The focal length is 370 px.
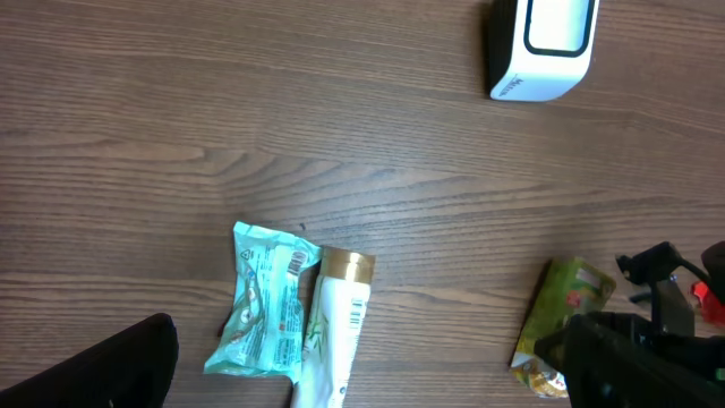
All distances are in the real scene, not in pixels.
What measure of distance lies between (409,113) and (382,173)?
0.072 metres

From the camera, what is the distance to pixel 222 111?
35.0cm

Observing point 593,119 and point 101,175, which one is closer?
point 101,175

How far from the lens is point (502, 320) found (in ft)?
1.263

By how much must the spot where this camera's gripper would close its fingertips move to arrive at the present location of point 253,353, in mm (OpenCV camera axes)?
(-91, 89, 208)

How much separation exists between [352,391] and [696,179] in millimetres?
486

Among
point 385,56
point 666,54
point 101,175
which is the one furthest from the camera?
point 666,54

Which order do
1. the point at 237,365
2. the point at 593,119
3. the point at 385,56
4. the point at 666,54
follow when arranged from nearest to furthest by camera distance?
the point at 237,365 < the point at 385,56 < the point at 593,119 < the point at 666,54

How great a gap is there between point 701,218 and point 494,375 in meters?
0.333

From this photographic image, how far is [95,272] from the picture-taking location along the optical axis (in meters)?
0.315

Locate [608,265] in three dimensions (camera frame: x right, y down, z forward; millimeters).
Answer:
(280, 69, 417)

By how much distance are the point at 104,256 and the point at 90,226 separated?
0.097 ft

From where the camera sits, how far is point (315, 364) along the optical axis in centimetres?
30.3

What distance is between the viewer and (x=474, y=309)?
0.380m

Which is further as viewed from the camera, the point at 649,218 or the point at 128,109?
the point at 649,218

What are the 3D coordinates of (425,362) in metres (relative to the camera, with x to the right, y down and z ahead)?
(0.060, 0.156, 0.364)

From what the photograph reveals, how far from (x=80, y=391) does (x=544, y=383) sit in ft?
1.285

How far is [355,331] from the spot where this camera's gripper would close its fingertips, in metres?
0.220

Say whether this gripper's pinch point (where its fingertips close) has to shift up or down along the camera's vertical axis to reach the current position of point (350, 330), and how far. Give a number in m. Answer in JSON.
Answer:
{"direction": "down", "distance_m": 0.069}

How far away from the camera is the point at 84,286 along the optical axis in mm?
312

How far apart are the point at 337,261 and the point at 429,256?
0.358ft

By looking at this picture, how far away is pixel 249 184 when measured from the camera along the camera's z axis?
1.142 ft

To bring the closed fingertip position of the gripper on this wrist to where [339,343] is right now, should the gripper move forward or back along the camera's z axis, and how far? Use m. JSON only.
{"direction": "forward", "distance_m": 0.203}

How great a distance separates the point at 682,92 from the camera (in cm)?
46.5

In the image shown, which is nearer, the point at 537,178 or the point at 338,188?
the point at 338,188

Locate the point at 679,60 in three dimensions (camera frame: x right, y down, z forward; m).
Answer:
(0.406, -0.186, 0.470)

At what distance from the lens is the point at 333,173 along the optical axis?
0.365 m
